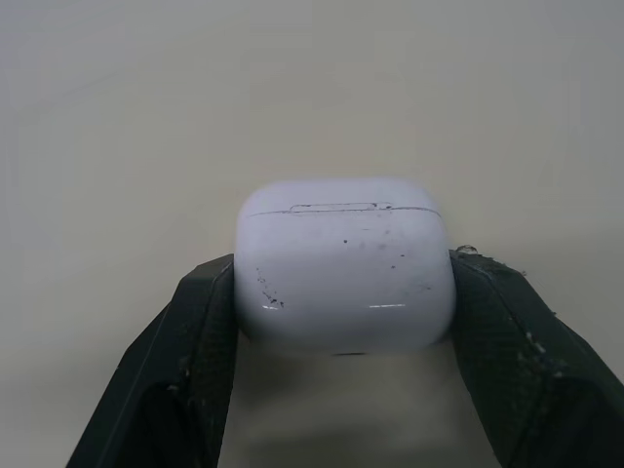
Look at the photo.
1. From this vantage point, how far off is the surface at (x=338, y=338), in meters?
0.079
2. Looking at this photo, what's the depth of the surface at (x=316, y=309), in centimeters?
7.8
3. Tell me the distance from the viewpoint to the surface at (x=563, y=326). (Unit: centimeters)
6.4
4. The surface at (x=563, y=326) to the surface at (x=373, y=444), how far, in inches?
1.9
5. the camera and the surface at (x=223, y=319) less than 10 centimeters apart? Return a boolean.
True
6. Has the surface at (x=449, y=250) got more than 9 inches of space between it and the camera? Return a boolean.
False
